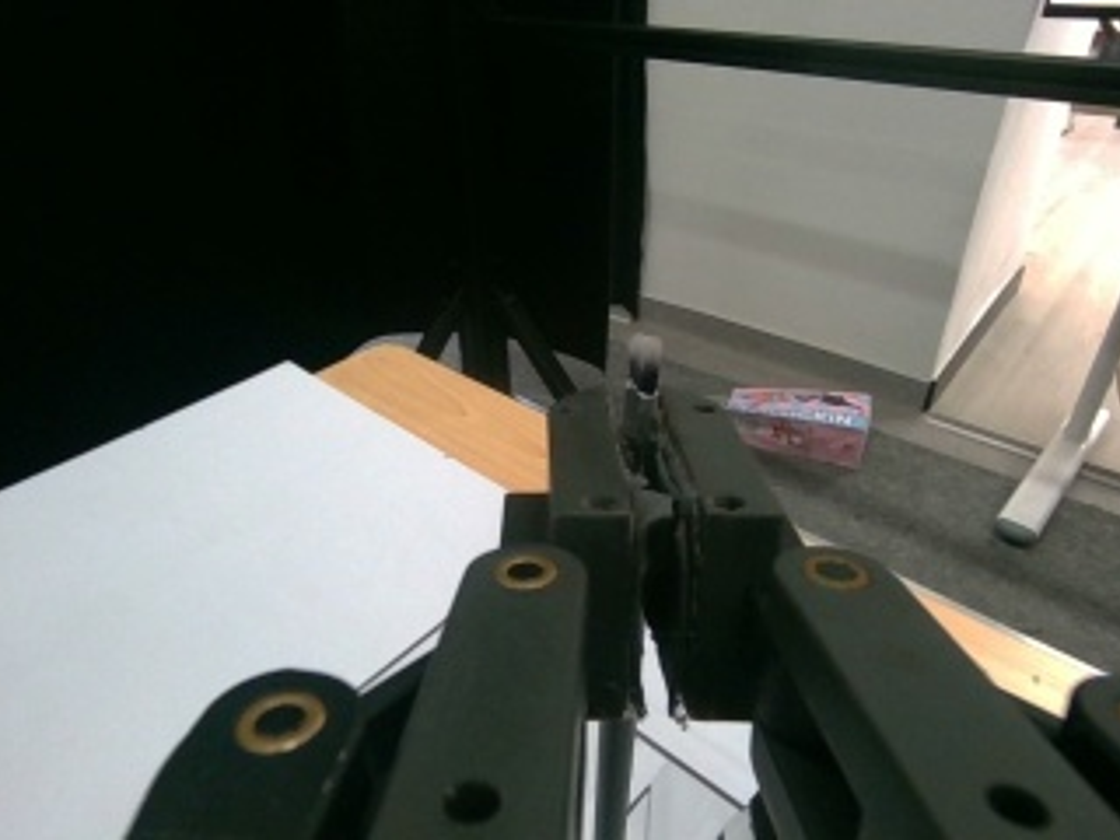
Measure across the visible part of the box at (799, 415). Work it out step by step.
Physical size ≈ 12.8 cm
Opposite edges: (797, 453), (801, 390)
Apparent size = √((801 − 797)² + (453 − 390)²) = 63 px
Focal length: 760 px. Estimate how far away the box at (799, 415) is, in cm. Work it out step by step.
Depth = focal length × physical size / apparent size = 760 × 12.8 / 63 = 154.4 cm
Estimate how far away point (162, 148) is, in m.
1.098
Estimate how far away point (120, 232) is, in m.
1.093
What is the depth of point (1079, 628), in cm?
114.8
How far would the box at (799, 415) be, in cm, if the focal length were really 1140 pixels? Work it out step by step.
Depth = focal length × physical size / apparent size = 1140 × 12.8 / 63 = 231.6 cm
